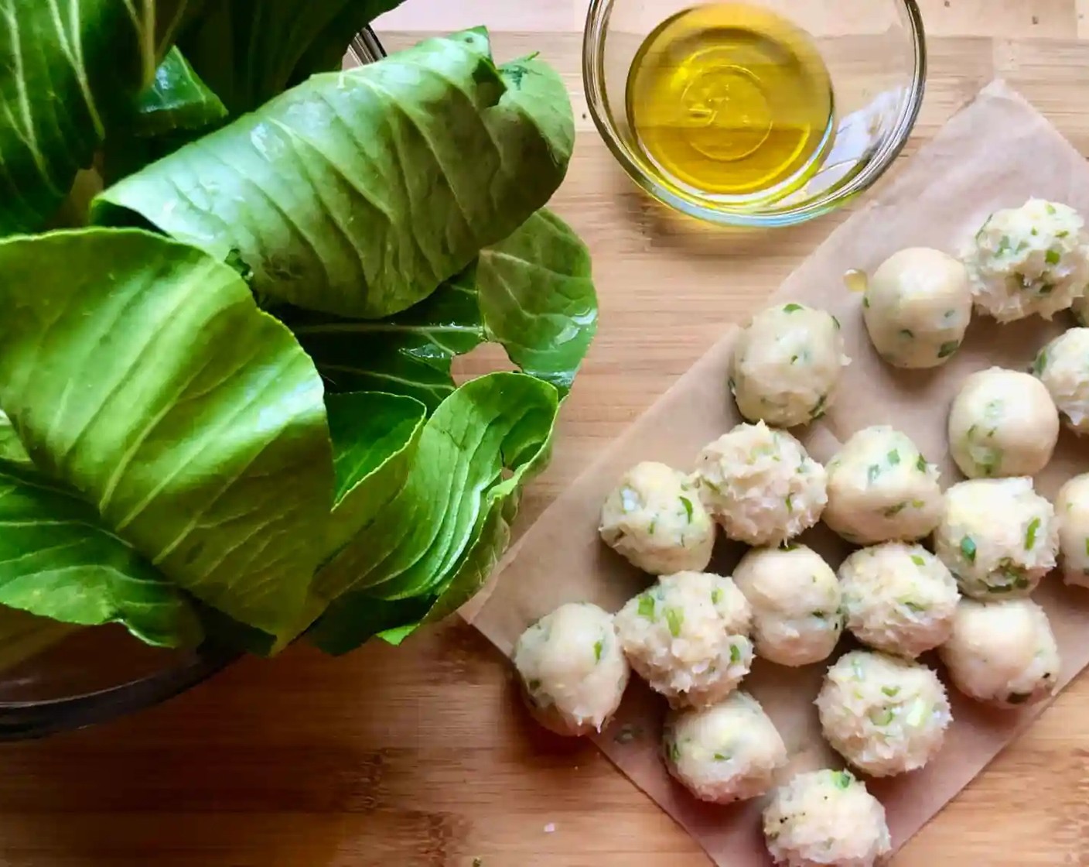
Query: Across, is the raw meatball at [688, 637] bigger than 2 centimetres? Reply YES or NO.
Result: YES.
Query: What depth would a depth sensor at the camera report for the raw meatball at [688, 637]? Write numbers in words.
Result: Forty-nine centimetres.
